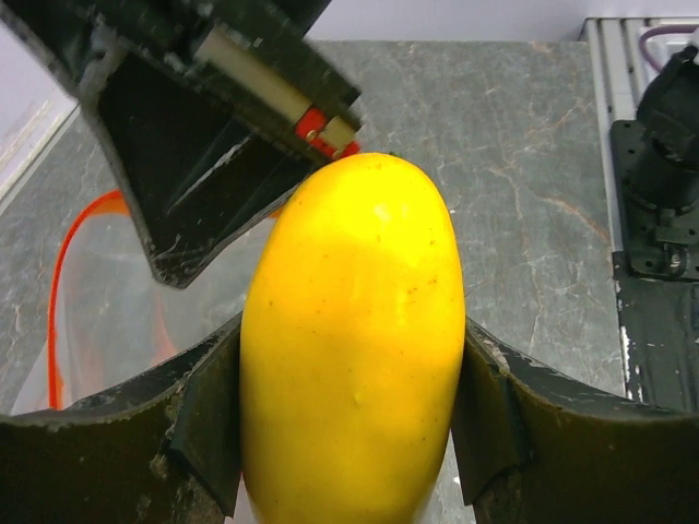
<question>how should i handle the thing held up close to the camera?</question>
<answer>gently, without squeezing too hard</answer>
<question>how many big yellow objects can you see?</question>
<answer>there is one big yellow object.</answer>
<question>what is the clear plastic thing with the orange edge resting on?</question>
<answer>it's on the grey marbled surface.</answer>
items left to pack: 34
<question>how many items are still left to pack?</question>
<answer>34 items</answer>
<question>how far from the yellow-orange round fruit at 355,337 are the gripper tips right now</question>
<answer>5.9 cm</answer>
